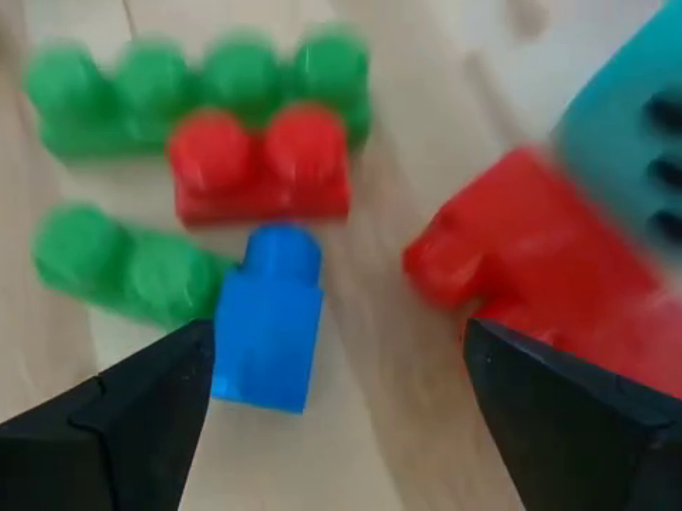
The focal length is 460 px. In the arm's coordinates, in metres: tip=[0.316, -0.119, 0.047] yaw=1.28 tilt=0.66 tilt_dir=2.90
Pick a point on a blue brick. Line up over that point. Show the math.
Blue brick: at (269, 318)
Where the gripper would land: (340, 363)
Gap right in the picture ≈ -0.022 m
Gap up in the picture ≈ 0.010 m
Picture right, in the arm's axes = (cos(yaw), sin(yaw)) = (cos(1.28), sin(1.28)) = (0.287, 0.958)
Picture up, in the arm's axes = (-sin(yaw), cos(yaw)) = (-0.958, 0.287)
Move = gap right × picture right + gap up × picture up = -0.022 × (0.287, 0.958) + 0.010 × (-0.958, 0.287) = (-0.016, -0.018) m
Target = tip + move = (0.316, -0.119) + (-0.016, -0.018) = (0.300, -0.137) m
Distance to move = √((-0.016)² + (-0.018)²) = 0.024 m
Lined up to begin with (within 0.02 m)? 0.024 ≥ 0.02, so no
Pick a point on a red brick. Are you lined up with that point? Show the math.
Red brick: at (260, 162)
Where the gripper would land: (340, 363)
Gap right in the picture ≈ -0.026 m
Gap up in the picture ≈ 0.063 m
Picture right, in the arm's axes = (cos(yaw), sin(yaw)) = (cos(1.28), sin(1.28)) = (0.287, 0.958)
Picture up, in the arm's axes = (-sin(yaw), cos(yaw)) = (-0.958, 0.287)
Move = gap right × picture right + gap up × picture up = -0.026 × (0.287, 0.958) + 0.063 × (-0.958, 0.287) = (-0.068, -0.007) m
Target = tip + move = (0.316, -0.119) + (-0.068, -0.007) = (0.248, -0.126) m
Distance to move = √((-0.068)² + (-0.007)²) = 0.068 m
Lined up (within 0.02 m)? 0.068 ≥ 0.02, so no
